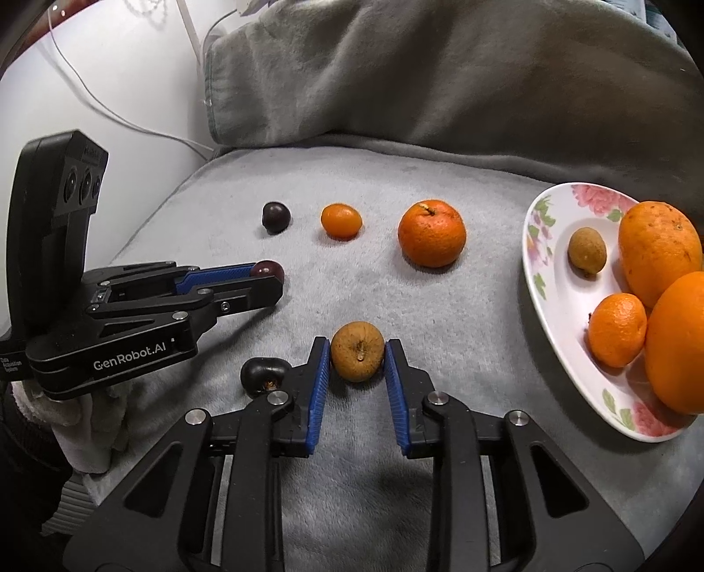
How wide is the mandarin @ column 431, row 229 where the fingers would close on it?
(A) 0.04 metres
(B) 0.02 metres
A
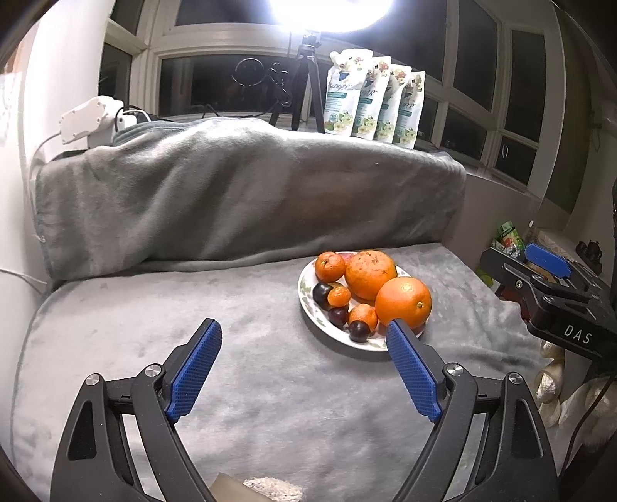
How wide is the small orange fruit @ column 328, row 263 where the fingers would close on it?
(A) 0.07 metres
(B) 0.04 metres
B
